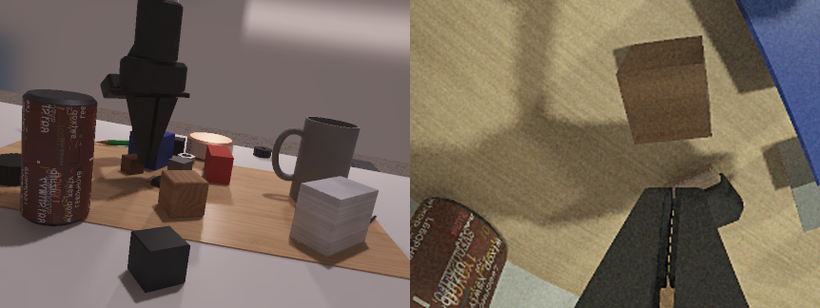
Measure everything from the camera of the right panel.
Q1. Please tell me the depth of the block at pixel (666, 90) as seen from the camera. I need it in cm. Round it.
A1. That's 9cm.

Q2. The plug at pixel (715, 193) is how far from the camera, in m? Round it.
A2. Looks like 0.13m.

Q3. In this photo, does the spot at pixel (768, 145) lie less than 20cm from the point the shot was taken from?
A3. yes

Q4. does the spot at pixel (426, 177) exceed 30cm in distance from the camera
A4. no

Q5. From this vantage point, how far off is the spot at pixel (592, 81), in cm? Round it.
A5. Roughly 12cm.

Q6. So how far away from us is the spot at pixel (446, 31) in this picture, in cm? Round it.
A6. I'd say 12cm.

